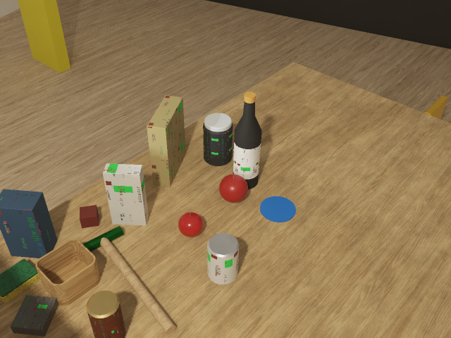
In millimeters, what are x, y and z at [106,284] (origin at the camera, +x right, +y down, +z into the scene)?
(-286, 277, 1169)

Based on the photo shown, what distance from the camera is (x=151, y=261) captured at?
1.22m

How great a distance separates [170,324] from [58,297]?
266 millimetres

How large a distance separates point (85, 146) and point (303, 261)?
5.776 feet

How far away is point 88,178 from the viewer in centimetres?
246.0

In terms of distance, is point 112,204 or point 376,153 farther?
point 376,153

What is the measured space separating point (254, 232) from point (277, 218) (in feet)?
0.27

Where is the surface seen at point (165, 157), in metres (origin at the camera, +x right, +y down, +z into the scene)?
(-0.169, -0.033, 1.363)

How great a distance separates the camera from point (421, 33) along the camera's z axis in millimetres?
3666

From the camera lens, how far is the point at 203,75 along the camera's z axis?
3.28 metres

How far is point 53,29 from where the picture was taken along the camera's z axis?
3.09 meters

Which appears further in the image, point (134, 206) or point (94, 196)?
point (94, 196)

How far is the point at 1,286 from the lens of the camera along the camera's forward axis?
1.12 m

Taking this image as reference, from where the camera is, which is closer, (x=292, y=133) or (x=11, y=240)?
(x=11, y=240)

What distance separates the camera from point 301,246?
1.27m

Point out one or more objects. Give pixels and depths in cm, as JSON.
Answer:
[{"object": "coaster", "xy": [277, 209], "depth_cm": 136.6}]

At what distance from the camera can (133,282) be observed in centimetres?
114.4

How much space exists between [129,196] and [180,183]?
233 mm
